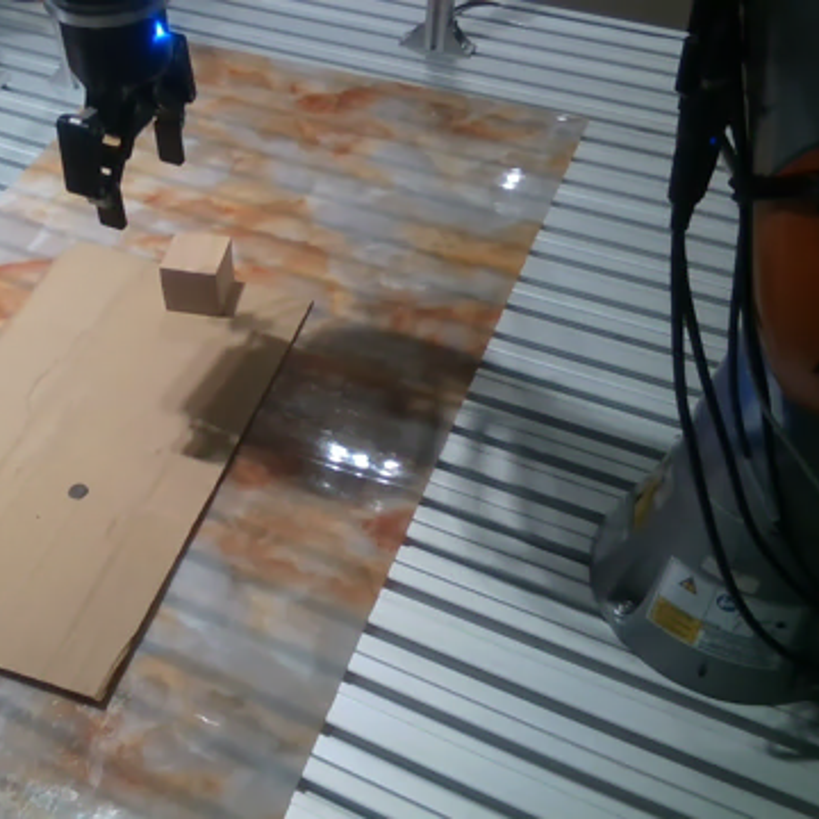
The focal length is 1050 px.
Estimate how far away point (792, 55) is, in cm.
47.2
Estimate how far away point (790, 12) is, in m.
0.47
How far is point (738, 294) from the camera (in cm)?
54.8
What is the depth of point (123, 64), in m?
0.71
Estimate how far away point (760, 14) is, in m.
0.48
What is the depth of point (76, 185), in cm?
75.7
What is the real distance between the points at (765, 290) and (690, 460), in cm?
20.6
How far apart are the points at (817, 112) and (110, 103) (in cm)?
45.6
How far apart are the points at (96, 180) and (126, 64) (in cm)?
8.3
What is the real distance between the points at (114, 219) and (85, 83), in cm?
10.6
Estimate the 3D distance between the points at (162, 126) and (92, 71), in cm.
12.3
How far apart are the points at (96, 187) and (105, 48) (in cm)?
9.6
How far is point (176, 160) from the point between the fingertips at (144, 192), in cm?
4.4
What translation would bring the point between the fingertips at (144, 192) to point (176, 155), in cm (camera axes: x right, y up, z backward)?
2.4, 3.3, -1.8
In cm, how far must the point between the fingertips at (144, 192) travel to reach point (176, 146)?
4.7
